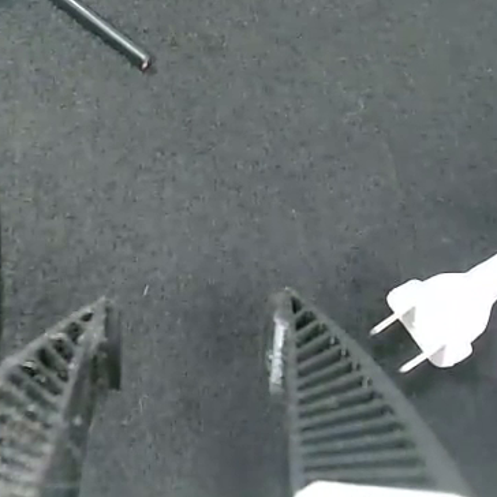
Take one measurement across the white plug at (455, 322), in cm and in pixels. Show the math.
Actual size ≈ 2.1 cm
Edges: (441, 275), (467, 357)
Apparent size = √((467 − 441)² + (357 − 275)²) = 86 px
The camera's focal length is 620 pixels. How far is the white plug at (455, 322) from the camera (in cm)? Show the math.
Depth = focal length × actual size / apparent size = 620 × 2.1 / 86 = 15.1 cm
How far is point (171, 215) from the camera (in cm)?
17.6
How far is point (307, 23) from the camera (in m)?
0.20
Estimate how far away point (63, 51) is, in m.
0.19
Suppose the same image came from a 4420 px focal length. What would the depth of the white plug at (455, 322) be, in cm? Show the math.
Depth = focal length × actual size / apparent size = 4420 × 2.1 / 86 = 107.9 cm
